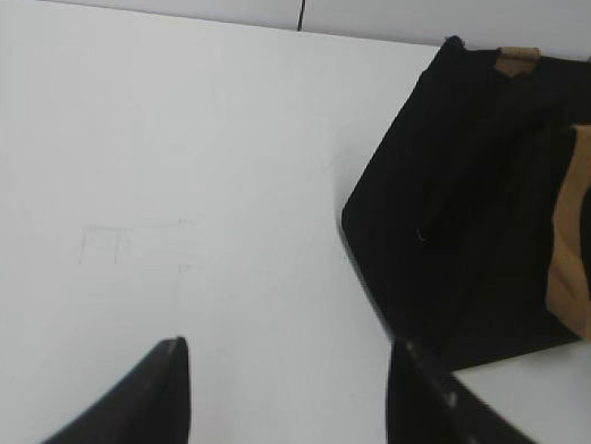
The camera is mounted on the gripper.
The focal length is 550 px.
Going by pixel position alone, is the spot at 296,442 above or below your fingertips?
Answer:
below
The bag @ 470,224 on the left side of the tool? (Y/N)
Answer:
N
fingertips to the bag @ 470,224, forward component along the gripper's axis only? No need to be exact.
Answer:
0.22 m
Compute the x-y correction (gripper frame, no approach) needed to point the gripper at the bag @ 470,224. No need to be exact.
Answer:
0.11 m to the right and 0.04 m down
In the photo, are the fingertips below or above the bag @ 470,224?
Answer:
below
